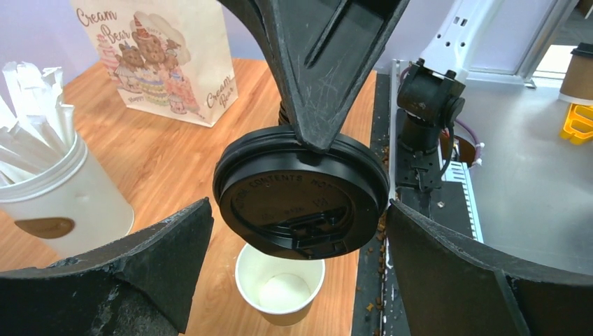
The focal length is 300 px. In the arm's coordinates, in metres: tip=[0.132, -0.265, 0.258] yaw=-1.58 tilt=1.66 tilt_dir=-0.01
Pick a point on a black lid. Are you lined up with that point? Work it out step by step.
Black lid: pixel (301, 203)
Going straight down, the gripper lands at: (299, 206)
Error right in the picture: about 0.001 m
Error up in the picture: about -0.007 m
Picture right, in the arm's axes = (cos(yaw), sin(yaw)) = (cos(-1.58), sin(-1.58)) = (-0.009, -1.000)
Picture up, in the arm's axes = (-sin(yaw), cos(yaw)) = (1.000, -0.009)
Move = error right * picture right + error up * picture up = 0.001 * (-0.009, -1.000) + (-0.007) * (1.000, -0.009) = (-0.007, -0.001) m
Target = tip + move = (0.132, -0.265) + (-0.007, -0.001) = (0.125, -0.266) m
Distance to move = sqrt((-0.007)^2 + (-0.001)^2) = 0.007 m
Lined up (within 0.02 m)? 0.007 < 0.02, so yes
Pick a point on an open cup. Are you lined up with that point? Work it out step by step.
Open cup: pixel (280, 294)
Going straight down, the gripper lands at: (299, 206)
Error right in the picture: about -0.036 m
Error up in the picture: about 0.053 m (measured in the arm's xy plane; from this camera angle, the point appears below the landing spot)
Picture right, in the arm's axes = (cos(yaw), sin(yaw)) = (cos(-1.58), sin(-1.58)) = (-0.009, -1.000)
Picture up, in the arm's axes = (-sin(yaw), cos(yaw)) = (1.000, -0.009)
Move = error right * picture right + error up * picture up = -0.036 * (-0.009, -1.000) + 0.053 * (1.000, -0.009) = (0.053, 0.036) m
Target = tip + move = (0.132, -0.265) + (0.053, 0.036) = (0.185, -0.229) m
Distance to move = sqrt(0.053^2 + 0.036^2) = 0.064 m
Lined up (within 0.02 m)? 0.064 >= 0.02, so no
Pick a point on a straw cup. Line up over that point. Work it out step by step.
Straw cup: pixel (59, 206)
Going straight down, the gripper lands at: (299, 206)
Error right in the picture: about -0.273 m
Error up in the picture: about 0.107 m
Picture right, in the arm's axes = (cos(yaw), sin(yaw)) = (cos(-1.58), sin(-1.58)) = (-0.009, -1.000)
Picture up, in the arm's axes = (-sin(yaw), cos(yaw)) = (1.000, -0.009)
Move = error right * picture right + error up * picture up = -0.273 * (-0.009, -1.000) + 0.107 * (1.000, -0.009) = (0.109, 0.272) m
Target = tip + move = (0.132, -0.265) + (0.109, 0.272) = (0.241, 0.007) m
Distance to move = sqrt(0.109^2 + 0.272^2) = 0.293 m
Lined up already (within 0.02 m)? 0.293 >= 0.02, so no
